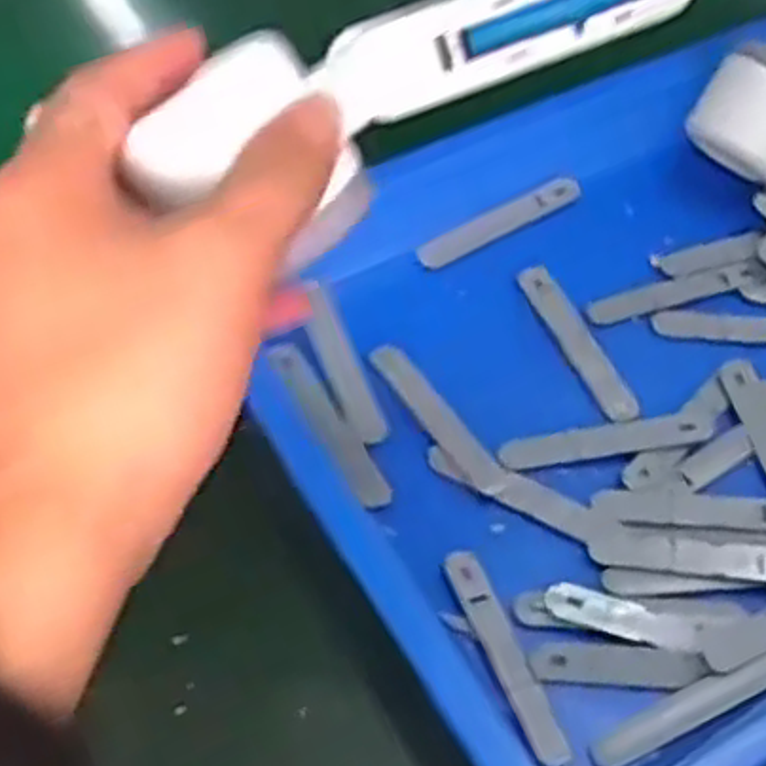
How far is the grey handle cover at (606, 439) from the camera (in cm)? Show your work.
Endpoints: (498, 457), (715, 426)
Real span ≈ 9.8 cm
Span in pixels = √((715 − 498)² + (457 − 426)²) = 219 px
Focal length ≈ 1120 px
Depth = focal length × real span ÷ span in pixels = 1120 × 9.8 ÷ 219 = 50.1 cm
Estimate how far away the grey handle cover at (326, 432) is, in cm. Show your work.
Endpoints: (279, 346), (383, 508)
Real span ≈ 8.4 cm
Span in pixels = √((383 − 279)² + (508 − 346)²) = 193 px
Depth = focal length × real span ÷ span in pixels = 1120 × 8.4 ÷ 193 = 48.7 cm
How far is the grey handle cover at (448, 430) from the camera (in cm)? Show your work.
Endpoints: (376, 348), (499, 491)
Real span ≈ 8.5 cm
Span in pixels = √((499 − 376)² + (491 − 348)²) = 189 px
Depth = focal length × real span ÷ span in pixels = 1120 × 8.5 ÷ 189 = 50.4 cm
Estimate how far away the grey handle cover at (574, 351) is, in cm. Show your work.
Endpoints: (528, 267), (628, 420)
Real span ≈ 8.6 cm
Span in pixels = √((628 − 528)² + (420 − 267)²) = 183 px
Depth = focal length × real span ÷ span in pixels = 1120 × 8.6 ÷ 183 = 52.6 cm
